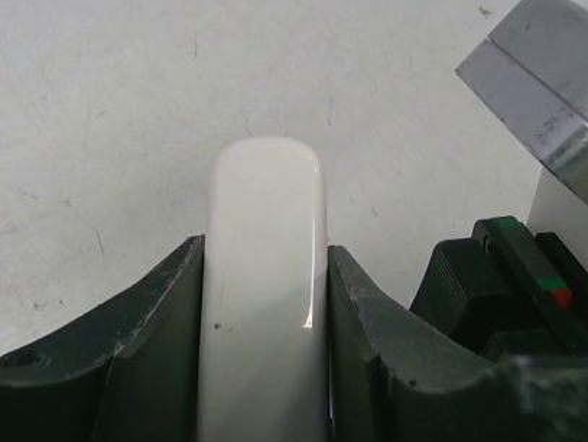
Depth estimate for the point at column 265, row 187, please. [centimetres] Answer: The camera is 13.0 centimeters from the point at column 265, row 187.
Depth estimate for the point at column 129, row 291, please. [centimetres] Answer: The camera is 10.5 centimeters from the point at column 129, row 291.
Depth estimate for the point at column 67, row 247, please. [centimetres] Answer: The camera is 29.4 centimeters from the point at column 67, row 247.
